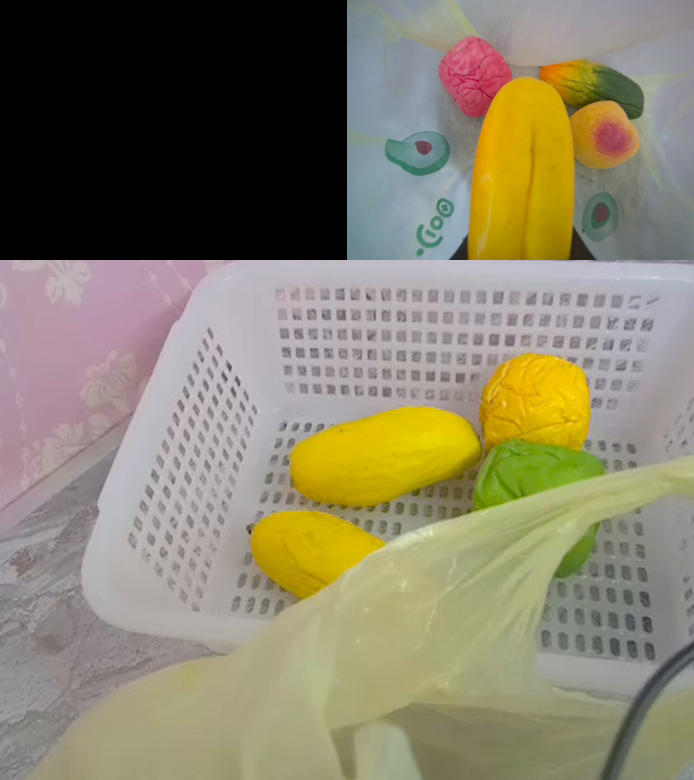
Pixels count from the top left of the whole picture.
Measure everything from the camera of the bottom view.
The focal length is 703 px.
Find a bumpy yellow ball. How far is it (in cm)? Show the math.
Pixel: (535, 399)
Opposite edges: (481, 402), (591, 402)
Apparent size = 591 - 481 = 110 px
True size: about 6.6 cm
Depth = focal length * true size / apparent size = 703 * 6.6 / 110 = 42.2 cm
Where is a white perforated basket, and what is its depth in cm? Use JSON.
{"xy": [417, 272], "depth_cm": 45.4}
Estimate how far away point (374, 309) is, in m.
0.469
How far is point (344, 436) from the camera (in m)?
0.452
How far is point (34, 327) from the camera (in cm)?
48.2
